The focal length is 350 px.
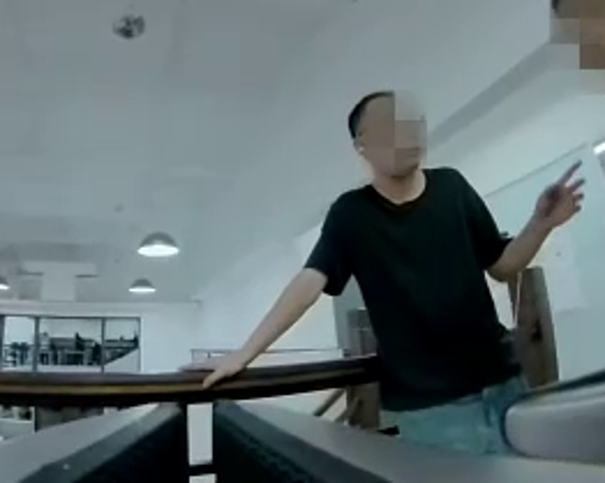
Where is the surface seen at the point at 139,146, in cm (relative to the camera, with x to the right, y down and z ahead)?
(-170.7, -104.5, 337.3)

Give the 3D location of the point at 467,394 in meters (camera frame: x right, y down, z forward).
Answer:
(0.398, 0.347, 0.786)

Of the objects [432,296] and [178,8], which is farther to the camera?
[178,8]

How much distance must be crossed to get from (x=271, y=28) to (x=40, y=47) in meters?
1.855

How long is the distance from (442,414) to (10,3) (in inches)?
123.77

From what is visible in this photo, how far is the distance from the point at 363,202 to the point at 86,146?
10.836 feet

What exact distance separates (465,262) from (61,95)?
3.219m

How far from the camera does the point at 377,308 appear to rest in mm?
935

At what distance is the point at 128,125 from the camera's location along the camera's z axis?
3064mm

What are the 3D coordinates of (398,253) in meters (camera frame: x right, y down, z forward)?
(0.245, 0.029, 0.912)

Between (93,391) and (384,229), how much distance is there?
0.805 meters

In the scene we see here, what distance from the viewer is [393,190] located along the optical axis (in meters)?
0.966

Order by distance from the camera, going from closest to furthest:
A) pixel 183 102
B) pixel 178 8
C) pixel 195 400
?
pixel 195 400 → pixel 178 8 → pixel 183 102

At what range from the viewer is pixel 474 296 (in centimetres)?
86.2

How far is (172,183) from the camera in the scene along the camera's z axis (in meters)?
4.149

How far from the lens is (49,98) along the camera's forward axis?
2.397m

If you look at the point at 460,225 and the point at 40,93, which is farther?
the point at 40,93

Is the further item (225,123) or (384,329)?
(225,123)

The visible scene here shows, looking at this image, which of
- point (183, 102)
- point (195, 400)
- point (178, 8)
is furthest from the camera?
point (183, 102)

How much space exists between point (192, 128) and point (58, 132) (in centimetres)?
139.1

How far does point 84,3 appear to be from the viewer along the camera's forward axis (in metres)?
1.815

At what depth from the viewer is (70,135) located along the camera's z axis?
113.06 inches

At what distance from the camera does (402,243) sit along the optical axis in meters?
0.914
